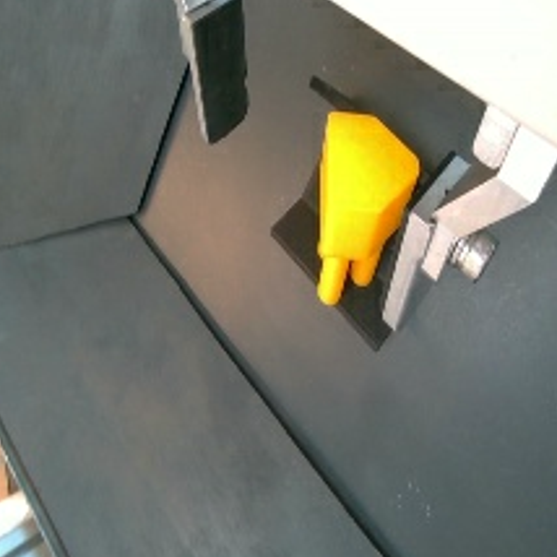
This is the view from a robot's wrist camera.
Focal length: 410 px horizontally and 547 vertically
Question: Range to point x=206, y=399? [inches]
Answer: 16.1 inches

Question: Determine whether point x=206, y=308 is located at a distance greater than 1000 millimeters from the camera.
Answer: No

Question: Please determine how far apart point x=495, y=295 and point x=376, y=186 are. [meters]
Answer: 0.130 meters

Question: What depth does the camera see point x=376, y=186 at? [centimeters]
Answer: 24.7 centimeters

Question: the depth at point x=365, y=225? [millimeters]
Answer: 248 millimeters

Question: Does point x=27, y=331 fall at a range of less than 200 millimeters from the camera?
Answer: No

